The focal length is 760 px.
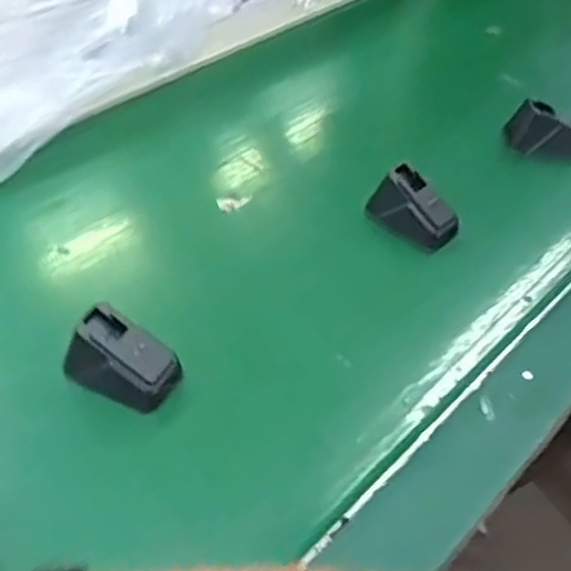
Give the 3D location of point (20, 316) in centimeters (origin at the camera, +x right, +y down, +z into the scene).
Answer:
(-40.4, 4.7, 114.7)

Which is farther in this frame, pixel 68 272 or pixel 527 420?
pixel 68 272

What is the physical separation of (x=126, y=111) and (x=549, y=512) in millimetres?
875

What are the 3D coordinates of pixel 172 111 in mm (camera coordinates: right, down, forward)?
(-170, -262, 1144)

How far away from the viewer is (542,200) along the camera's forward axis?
1.04 meters

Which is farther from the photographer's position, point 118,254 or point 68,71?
point 118,254

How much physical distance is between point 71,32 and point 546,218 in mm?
685

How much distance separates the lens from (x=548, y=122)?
0.68 meters

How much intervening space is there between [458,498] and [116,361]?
0.716 feet

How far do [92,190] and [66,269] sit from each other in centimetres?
12.9

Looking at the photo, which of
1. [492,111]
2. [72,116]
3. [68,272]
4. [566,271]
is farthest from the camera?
[68,272]

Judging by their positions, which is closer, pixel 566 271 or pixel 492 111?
pixel 566 271

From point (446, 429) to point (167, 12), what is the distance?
0.46 meters

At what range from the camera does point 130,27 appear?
675 millimetres

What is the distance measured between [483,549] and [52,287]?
2.682 feet

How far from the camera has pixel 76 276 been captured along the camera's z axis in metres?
1.17

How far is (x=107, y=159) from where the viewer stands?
1110 millimetres

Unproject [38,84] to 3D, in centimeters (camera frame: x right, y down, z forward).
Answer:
(-20.9, -17.0, 64.0)

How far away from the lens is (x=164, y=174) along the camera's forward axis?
120.1cm

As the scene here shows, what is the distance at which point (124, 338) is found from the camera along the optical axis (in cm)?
45.8

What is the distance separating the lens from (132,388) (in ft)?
1.50

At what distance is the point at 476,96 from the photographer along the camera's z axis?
1.06 meters

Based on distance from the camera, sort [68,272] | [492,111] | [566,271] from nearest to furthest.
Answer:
1. [566,271]
2. [492,111]
3. [68,272]
